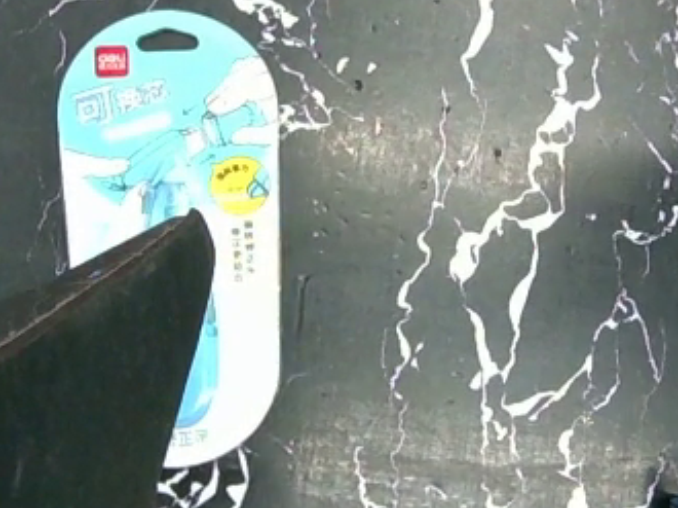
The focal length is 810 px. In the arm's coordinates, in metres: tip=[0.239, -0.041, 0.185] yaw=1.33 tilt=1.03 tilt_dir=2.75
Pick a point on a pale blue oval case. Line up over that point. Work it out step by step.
Pale blue oval case: pixel (167, 194)
Spot straight below the gripper: (345, 247)
Error right in the image ≈ -0.067 m
Error up in the image ≈ 0.018 m
Image right, in the arm's axes = (cos(yaw), sin(yaw)) = (cos(1.33), sin(1.33)) = (0.238, 0.971)
Image up, in the arm's axes = (-sin(yaw), cos(yaw)) = (-0.971, 0.238)
Move = error right × image right + error up × image up = -0.067 × (0.238, 0.971) + 0.018 × (-0.971, 0.238) = (-0.033, -0.061) m
Goal = tip + move = (0.239, -0.041) + (-0.033, -0.061) = (0.206, -0.102) m
Length of the move = √((-0.033)² + (-0.061)²) = 0.069 m
Lined up already (within 0.02 m)? 0.069 ≥ 0.02, so no
